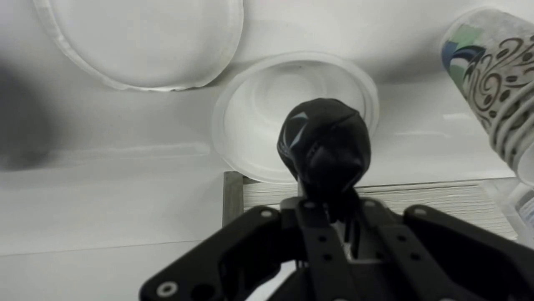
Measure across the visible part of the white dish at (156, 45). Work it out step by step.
Physical size: about 13.9 cm
Opposite edges: (57, 45), (237, 45)
Apparent size = 237 - 57 = 180 px
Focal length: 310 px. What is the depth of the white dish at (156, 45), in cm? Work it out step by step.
Depth = focal length * physical size / apparent size = 310 * 13.9 / 180 = 23.9 cm
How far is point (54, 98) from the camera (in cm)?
29.2
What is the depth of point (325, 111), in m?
0.138
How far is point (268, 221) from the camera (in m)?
0.113
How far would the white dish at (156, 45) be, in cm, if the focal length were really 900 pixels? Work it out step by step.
Depth = focal length * physical size / apparent size = 900 * 13.9 / 180 = 69.5 cm
